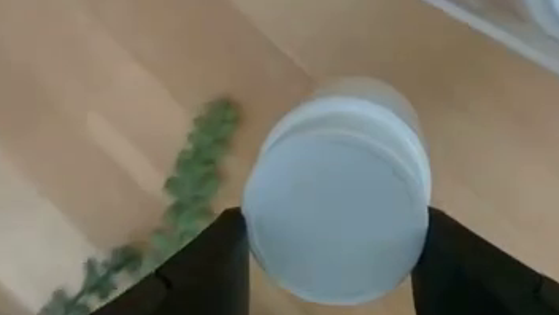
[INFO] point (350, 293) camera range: 9.7cm
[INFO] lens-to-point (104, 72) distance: 22.6cm
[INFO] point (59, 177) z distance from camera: 25.0cm
